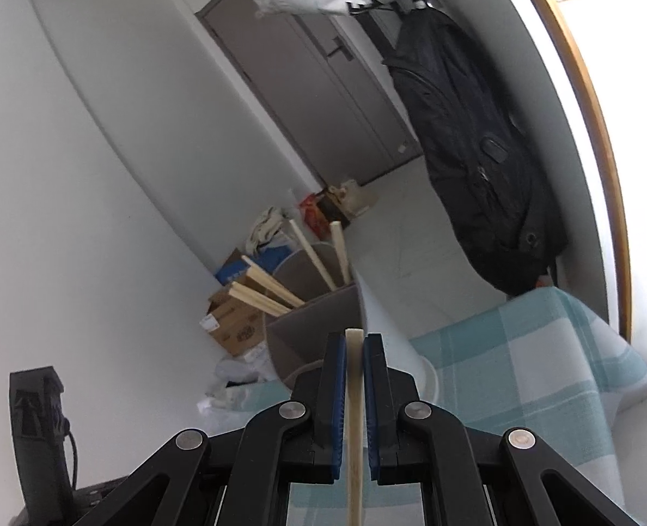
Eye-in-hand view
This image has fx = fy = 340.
The front-to-back separation from point (301, 343) back to point (356, 108) is 197 cm.
Of point (415, 259) and point (128, 382), the more distant from the viewpoint is point (415, 259).
The distance between the lens and point (325, 273) is 31 cm.
Seen from the camera, point (402, 110) lies at a depth of 220 cm.
